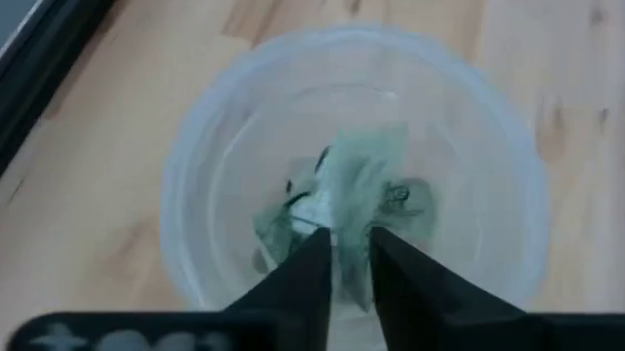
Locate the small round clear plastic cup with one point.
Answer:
[474,178]

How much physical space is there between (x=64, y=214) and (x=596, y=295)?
0.884ft

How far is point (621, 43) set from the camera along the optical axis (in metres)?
0.224

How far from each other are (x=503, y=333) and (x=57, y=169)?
22.0 cm

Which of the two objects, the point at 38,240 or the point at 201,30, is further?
the point at 201,30

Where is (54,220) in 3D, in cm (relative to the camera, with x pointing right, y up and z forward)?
(-13.0, -2.3, 18.3)

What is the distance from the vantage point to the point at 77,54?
0.709 ft

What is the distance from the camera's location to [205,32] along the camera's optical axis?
225 millimetres

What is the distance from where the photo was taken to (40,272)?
17.4 cm

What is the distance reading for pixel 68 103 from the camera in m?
0.206

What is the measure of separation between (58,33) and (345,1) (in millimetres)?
172

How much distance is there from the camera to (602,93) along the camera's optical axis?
0.692 feet

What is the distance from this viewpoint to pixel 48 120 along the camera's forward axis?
0.203 metres

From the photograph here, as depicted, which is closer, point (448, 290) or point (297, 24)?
point (448, 290)

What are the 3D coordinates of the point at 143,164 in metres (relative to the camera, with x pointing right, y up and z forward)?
(-0.090, 0.006, 0.194)

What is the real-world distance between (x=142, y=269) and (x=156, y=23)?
0.150 meters

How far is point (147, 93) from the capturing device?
20.9 cm
